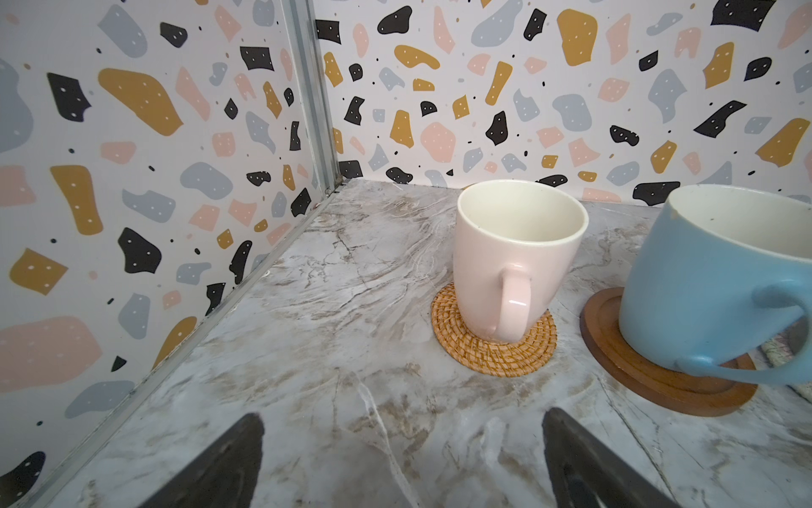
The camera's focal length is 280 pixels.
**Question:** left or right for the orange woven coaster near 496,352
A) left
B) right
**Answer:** B

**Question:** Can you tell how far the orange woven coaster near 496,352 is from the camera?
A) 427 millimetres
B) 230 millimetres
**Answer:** B

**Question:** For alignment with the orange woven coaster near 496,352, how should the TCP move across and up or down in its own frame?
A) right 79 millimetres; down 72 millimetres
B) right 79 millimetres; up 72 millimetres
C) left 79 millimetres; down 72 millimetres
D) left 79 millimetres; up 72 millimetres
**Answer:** A

